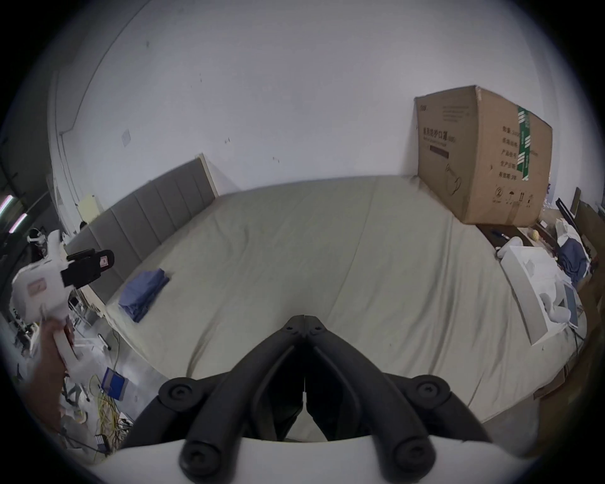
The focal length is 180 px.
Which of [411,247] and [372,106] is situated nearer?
[411,247]

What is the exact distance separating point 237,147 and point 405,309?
4.359ft

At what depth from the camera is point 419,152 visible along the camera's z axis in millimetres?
854

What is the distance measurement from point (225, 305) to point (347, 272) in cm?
32.6

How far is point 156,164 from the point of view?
1298 mm

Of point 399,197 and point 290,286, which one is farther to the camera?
point 399,197

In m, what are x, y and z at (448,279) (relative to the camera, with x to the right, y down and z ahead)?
(0.359, 0.091, 0.340)

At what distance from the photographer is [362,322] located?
1.053 ft

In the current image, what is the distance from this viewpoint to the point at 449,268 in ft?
1.20

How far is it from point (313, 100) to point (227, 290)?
3.545 ft

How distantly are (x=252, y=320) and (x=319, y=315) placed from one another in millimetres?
151

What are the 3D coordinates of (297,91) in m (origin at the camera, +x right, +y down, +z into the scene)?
(-0.026, -0.900, 0.822)

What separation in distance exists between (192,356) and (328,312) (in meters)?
0.33

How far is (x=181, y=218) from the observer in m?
1.01

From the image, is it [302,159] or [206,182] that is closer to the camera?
[302,159]

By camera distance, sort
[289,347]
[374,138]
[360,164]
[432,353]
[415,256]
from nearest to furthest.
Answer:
[289,347], [432,353], [415,256], [374,138], [360,164]

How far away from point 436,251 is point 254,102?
1250 millimetres

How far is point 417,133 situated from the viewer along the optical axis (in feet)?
2.66

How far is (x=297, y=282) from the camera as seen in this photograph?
0.44 meters

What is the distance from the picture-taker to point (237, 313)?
393 millimetres

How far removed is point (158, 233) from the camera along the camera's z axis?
0.84m

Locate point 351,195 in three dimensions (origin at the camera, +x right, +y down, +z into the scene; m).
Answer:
(0.236, -0.223, 0.817)

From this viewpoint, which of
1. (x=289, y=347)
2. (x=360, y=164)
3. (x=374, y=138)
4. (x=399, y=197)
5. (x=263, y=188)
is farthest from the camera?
(x=263, y=188)
